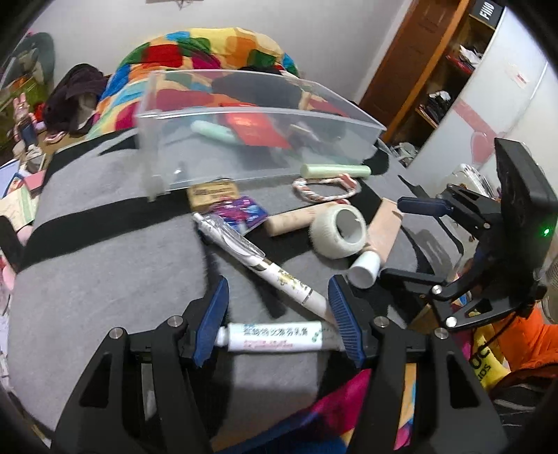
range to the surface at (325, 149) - 21 centimetres
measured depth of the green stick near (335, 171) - 22 centimetres
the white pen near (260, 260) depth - 13 centimetres
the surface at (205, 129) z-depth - 14 centimetres
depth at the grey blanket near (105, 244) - 12 centimetres
